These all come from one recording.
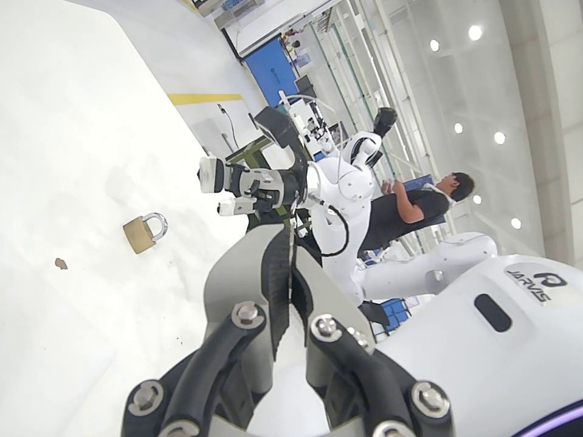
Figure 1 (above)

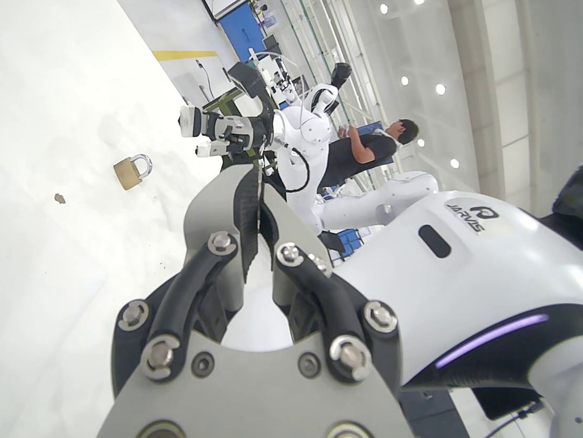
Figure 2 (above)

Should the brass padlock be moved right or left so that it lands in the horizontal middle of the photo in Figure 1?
Right.

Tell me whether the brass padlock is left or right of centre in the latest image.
Left.

